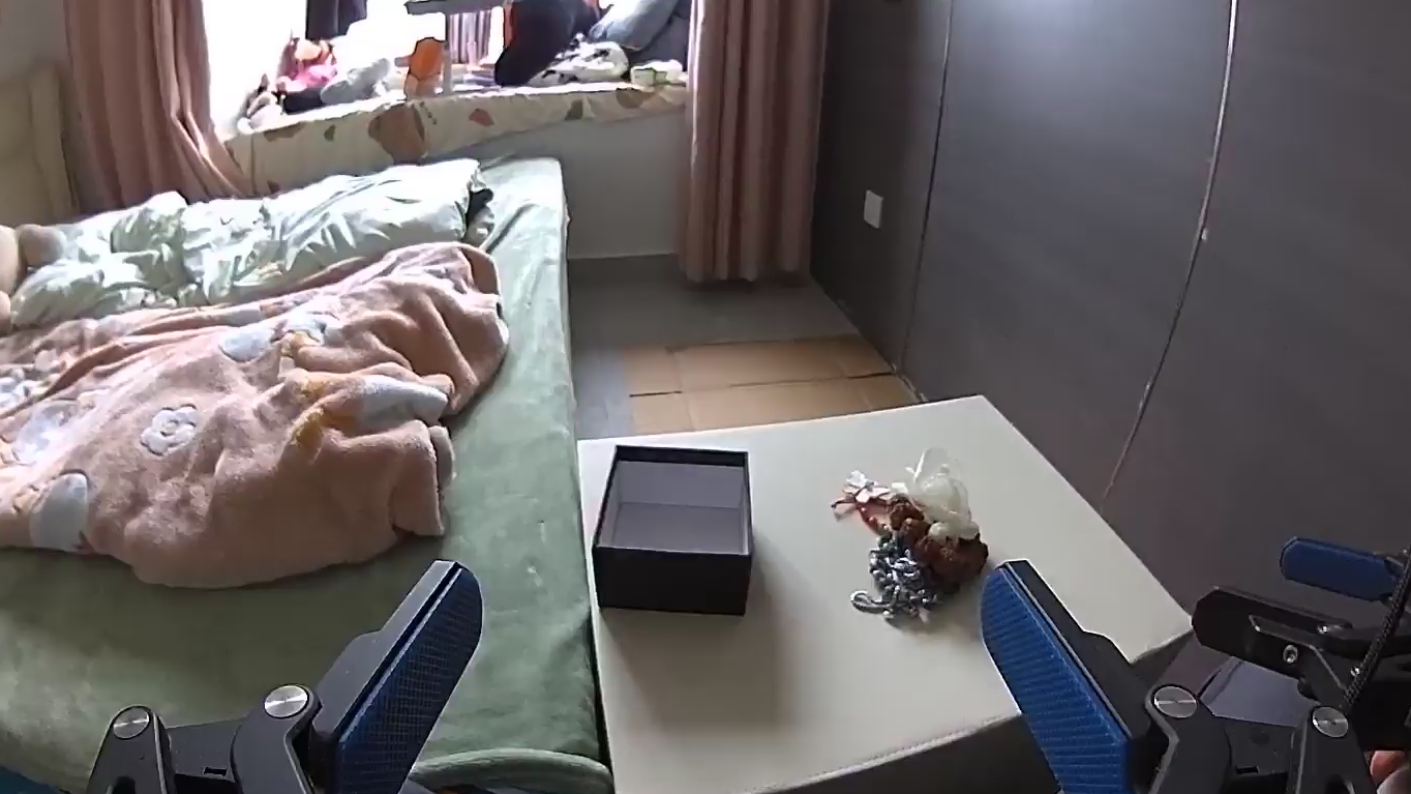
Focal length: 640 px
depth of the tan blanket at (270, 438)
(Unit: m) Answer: 0.410 meters
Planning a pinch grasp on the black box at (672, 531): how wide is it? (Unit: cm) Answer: 10.7 centimeters
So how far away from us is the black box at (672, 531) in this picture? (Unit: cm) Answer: 43.5 centimeters
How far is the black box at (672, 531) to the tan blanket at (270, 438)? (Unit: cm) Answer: 33.1 centimeters
